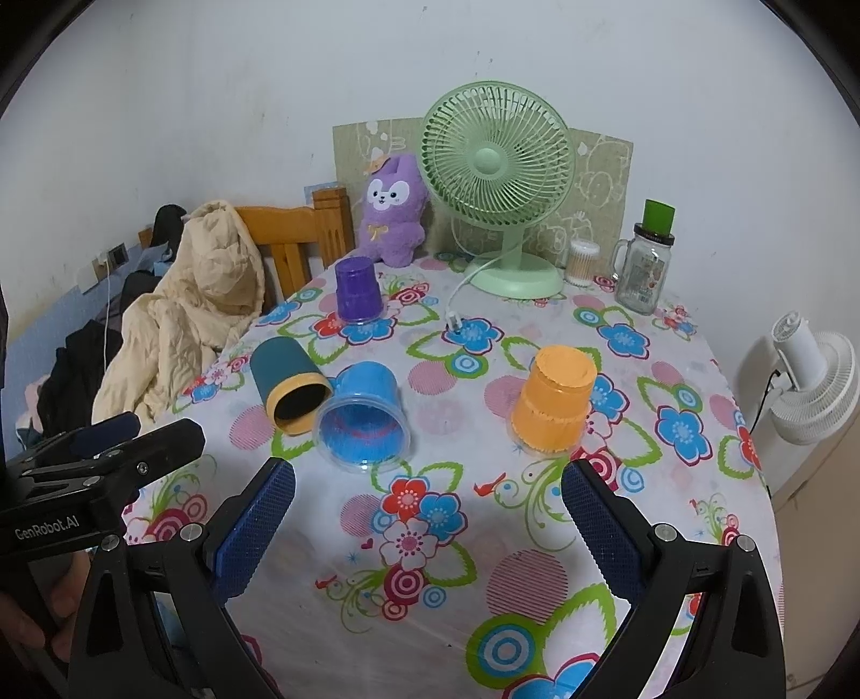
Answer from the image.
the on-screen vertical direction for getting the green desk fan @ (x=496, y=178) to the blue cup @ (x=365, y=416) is down
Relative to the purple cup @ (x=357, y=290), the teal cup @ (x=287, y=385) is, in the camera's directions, 0.029 m left, 0.116 m down and 0.150 m back.
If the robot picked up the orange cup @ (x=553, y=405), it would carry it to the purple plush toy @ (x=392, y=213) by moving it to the left in the frame.
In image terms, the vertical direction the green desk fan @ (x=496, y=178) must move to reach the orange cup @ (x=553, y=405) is down.
